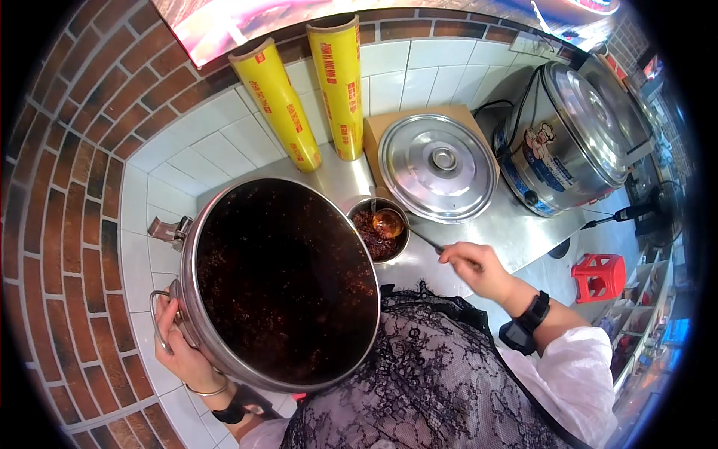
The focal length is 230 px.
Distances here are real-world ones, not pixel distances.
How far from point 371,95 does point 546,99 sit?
1.591ft

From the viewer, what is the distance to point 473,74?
514 millimetres

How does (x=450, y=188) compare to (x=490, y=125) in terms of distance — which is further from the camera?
(x=490, y=125)

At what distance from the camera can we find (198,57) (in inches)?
8.68

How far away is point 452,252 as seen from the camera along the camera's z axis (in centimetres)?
32.5

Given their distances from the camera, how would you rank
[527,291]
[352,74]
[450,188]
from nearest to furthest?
1. [527,291]
2. [352,74]
3. [450,188]

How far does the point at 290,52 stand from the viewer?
13.28 inches

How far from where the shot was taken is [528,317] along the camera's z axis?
246 mm

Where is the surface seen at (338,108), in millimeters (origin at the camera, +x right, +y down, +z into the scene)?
(-26, -258, 447)

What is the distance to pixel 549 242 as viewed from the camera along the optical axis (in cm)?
59.8

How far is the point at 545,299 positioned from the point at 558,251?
155.0 cm

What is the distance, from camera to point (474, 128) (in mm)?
603

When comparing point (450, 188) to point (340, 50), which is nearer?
point (340, 50)

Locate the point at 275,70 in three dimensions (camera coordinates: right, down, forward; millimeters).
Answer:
(-127, -269, 306)

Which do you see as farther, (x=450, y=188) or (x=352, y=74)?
(x=450, y=188)

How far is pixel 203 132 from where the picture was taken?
0.457 metres

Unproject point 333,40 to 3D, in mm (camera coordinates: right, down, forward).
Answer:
(-27, -290, 266)

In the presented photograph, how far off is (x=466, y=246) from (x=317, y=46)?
15.51 inches

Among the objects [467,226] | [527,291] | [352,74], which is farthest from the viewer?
[467,226]

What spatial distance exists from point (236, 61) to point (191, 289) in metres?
0.328

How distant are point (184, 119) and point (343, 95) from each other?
1.209ft

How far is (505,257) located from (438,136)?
0.446 metres

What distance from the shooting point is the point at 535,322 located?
23.7cm
